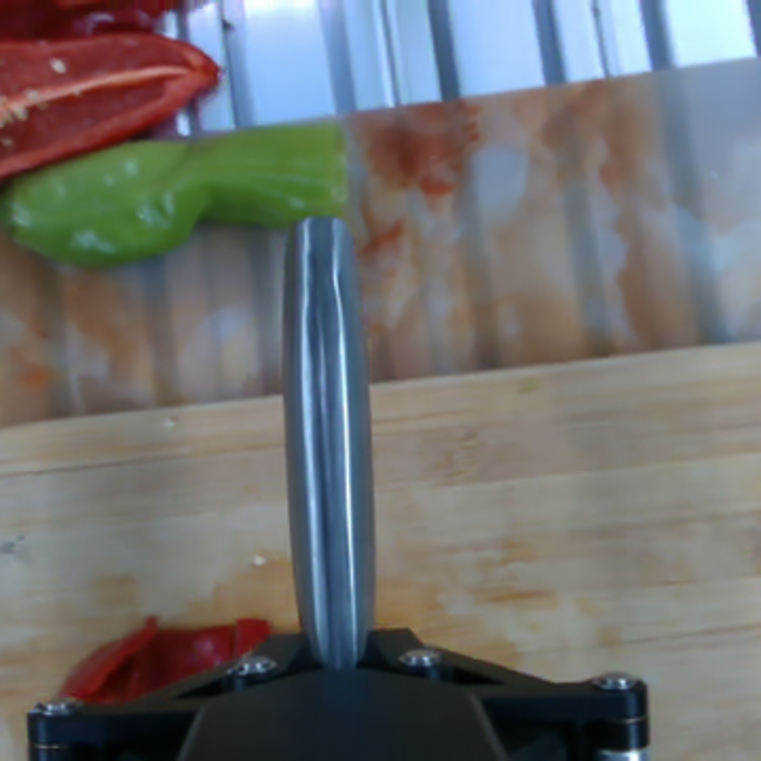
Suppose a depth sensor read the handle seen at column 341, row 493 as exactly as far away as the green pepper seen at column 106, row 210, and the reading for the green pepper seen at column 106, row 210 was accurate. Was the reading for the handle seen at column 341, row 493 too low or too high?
too high
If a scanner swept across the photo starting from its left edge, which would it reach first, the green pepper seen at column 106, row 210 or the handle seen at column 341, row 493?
the green pepper
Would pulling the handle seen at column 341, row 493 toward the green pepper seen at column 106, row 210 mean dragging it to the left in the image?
yes
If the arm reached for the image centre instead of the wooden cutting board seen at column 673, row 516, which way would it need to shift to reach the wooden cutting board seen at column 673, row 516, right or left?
right
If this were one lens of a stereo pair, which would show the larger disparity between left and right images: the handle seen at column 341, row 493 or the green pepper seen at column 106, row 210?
the handle
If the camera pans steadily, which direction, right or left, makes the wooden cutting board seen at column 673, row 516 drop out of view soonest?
left
